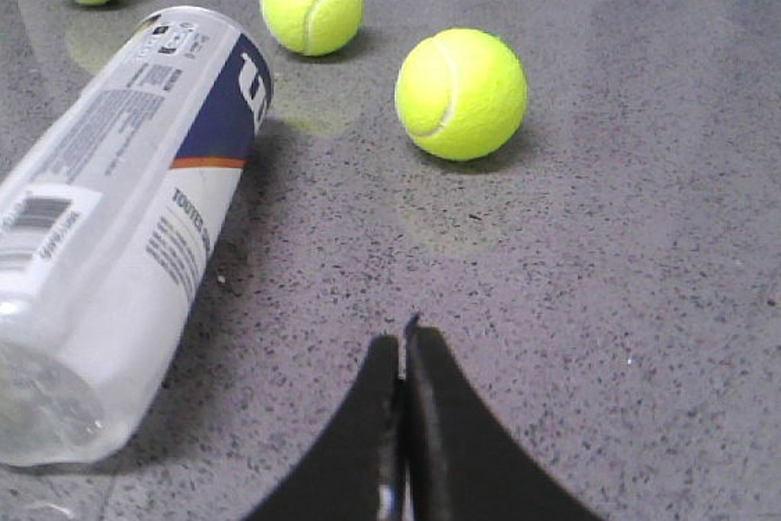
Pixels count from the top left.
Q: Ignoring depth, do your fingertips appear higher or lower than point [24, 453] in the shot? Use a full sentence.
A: The fingertips are higher in the shot.
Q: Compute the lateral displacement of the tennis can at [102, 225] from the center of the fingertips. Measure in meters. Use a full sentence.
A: The side-to-side move that centers the gripper on the tennis can at [102, 225] is 0.091 meters left.
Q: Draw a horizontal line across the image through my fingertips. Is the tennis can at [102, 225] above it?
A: Yes.
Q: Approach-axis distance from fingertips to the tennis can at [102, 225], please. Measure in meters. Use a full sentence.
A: Counting only the direction the gripper points, the tennis can at [102, 225] is ahead of the jaw tips by 0.091 meters.
